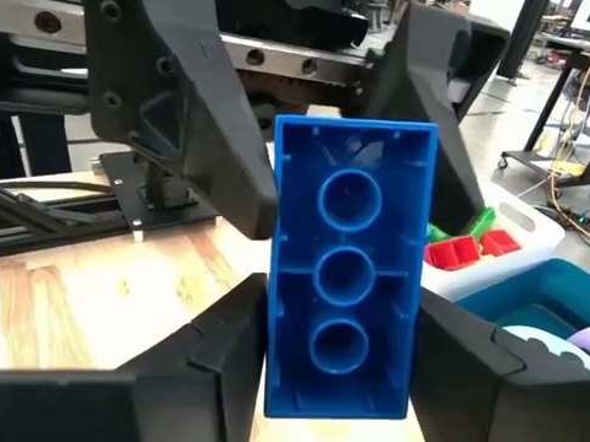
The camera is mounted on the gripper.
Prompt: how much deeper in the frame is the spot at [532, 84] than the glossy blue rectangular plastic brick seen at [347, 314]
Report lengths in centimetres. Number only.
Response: 587.0

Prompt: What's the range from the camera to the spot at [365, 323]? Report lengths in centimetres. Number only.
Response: 9.3

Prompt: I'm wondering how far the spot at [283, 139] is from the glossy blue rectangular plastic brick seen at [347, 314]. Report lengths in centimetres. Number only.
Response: 4.1

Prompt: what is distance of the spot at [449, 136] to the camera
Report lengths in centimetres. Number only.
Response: 10.6

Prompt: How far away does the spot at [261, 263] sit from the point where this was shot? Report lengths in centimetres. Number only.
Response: 49.0

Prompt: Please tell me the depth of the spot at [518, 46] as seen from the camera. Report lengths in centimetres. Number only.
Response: 562.2

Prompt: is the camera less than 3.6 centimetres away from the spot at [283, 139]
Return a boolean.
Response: False

